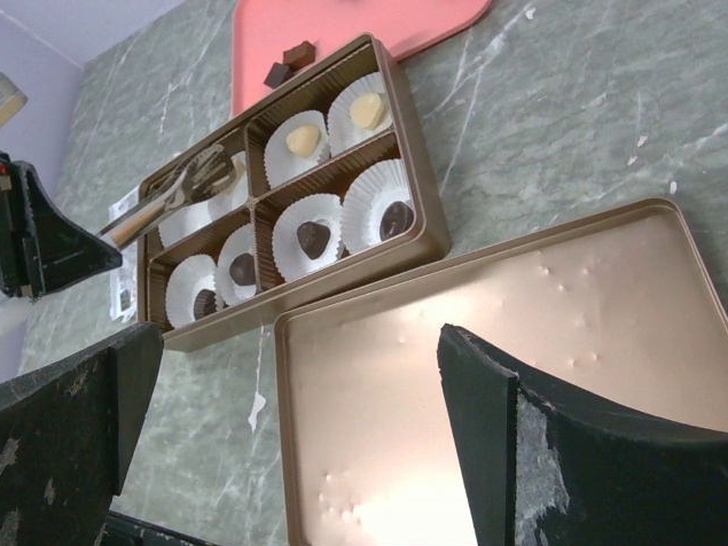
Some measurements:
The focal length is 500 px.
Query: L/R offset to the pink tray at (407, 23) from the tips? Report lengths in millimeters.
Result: right by 90
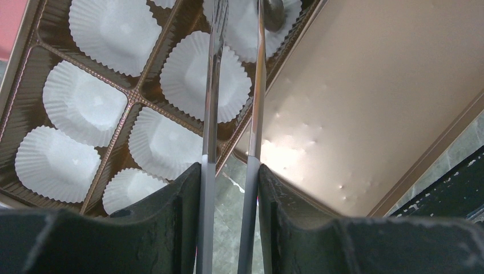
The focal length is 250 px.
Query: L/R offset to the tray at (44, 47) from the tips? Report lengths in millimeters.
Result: left by 165
